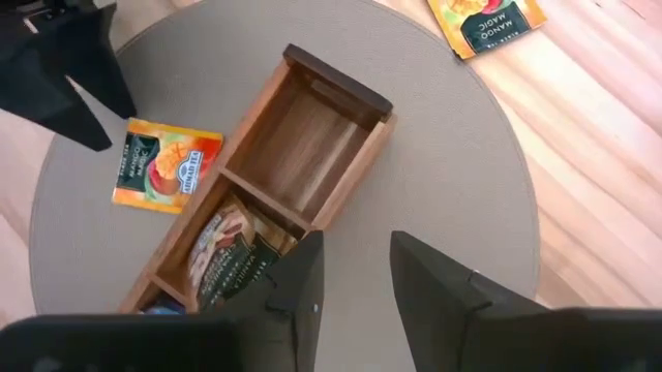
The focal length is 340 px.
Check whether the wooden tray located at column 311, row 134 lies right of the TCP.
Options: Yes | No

No

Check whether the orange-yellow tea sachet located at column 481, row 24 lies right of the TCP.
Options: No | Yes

Yes

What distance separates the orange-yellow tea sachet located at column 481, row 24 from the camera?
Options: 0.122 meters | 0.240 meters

0.240 meters

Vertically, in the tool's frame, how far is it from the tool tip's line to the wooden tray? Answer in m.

up by 0.007 meters

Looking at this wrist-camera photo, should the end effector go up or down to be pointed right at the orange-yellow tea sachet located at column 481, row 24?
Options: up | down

up

